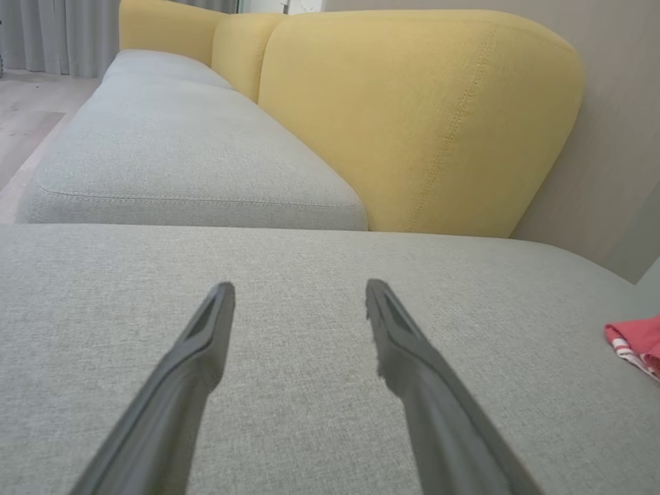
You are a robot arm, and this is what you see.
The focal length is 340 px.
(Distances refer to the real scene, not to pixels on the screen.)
what is distance between the point at (130, 115) and the point at (384, 295)
0.763m
Depth reading at the point at (236, 469)?
0.142m
Tell me how far into the scene the point at (243, 276) sits, measured from the camera.
0.267m
Between the point at (336, 377) and the point at (299, 149), how much farther out is the latter?
0.570m
How much farther away does the point at (416, 117) sit than the point at (384, 295)?
0.501m
i need the depth for the point at (130, 115)
0.660m
What's the length of the vector from the point at (243, 276) to the point at (336, 377)?
0.114m
